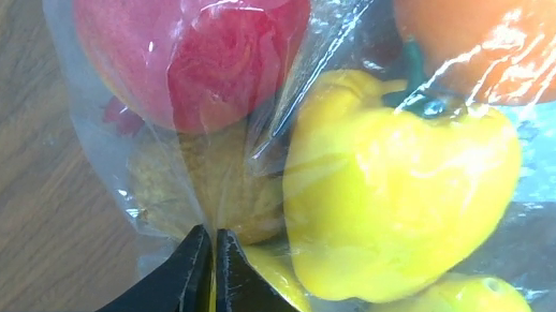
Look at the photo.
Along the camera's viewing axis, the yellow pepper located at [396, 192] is 4.7 inches out.
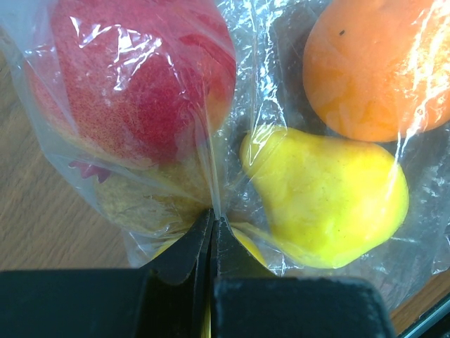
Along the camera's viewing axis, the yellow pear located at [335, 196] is 5.4 inches out.
